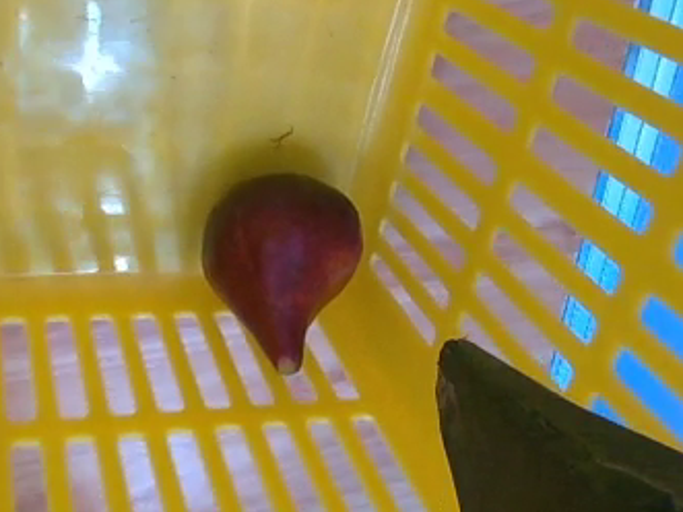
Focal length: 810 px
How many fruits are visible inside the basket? One fruit
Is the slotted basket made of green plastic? No, it is yellow.
What gripper opening do I need for the dark red pointed fruit seen at (281, 257) (cm)? Just the number. 4.8
Report the depth value at the dark red pointed fruit seen at (281, 257). Answer in cm. Just the number. 23.9
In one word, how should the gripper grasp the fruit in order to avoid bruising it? Gently
